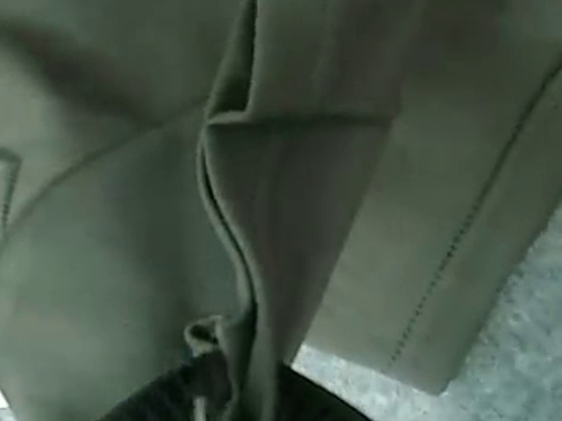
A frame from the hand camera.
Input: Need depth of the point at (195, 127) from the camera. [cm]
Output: Around 17.7 centimeters
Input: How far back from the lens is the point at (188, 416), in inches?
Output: Around 4.5 inches
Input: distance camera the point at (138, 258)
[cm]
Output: Around 18.4 centimeters
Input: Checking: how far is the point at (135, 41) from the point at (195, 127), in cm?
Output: Around 2.4 centimeters
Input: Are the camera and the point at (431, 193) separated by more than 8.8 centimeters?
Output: Yep
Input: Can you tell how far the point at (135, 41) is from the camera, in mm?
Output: Around 173 millimeters
